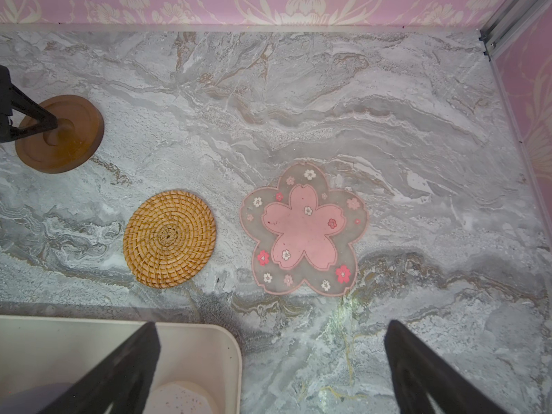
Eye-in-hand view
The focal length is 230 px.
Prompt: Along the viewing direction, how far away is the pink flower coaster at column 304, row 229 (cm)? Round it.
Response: 28 centimetres

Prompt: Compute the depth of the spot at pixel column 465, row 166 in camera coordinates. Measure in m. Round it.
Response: 0.31 metres

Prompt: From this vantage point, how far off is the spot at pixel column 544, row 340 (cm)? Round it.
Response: 25 centimetres

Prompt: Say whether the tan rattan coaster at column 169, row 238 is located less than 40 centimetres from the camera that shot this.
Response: Yes

